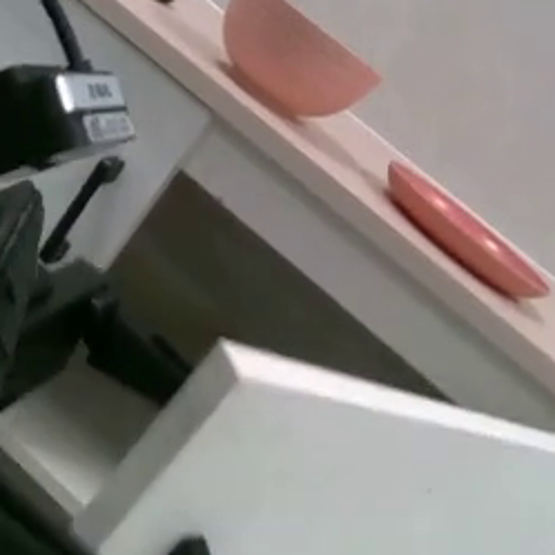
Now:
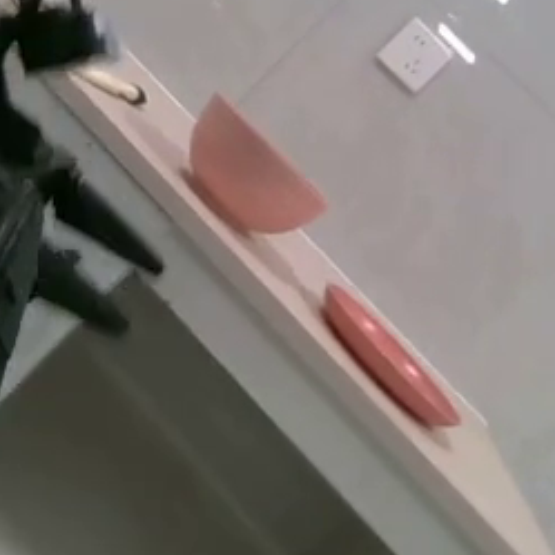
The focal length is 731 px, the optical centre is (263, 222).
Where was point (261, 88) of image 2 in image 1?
out of view
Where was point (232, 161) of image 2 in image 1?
[273, 47]
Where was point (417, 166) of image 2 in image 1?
[481, 37]
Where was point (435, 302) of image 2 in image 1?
[514, 180]
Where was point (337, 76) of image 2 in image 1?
out of view
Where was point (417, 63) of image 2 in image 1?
out of view
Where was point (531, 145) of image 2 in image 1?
out of view
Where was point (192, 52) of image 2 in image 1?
out of view
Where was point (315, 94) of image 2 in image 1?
out of view
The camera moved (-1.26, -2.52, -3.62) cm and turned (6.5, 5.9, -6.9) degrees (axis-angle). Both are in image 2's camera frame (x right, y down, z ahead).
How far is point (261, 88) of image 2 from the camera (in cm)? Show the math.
Match in image 1: out of view, so can't triangulate
Depth by eye ≈ 116.9 cm
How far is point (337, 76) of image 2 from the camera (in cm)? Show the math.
Match in image 1: out of view, so can't triangulate
Depth by eye ≈ 114.4 cm
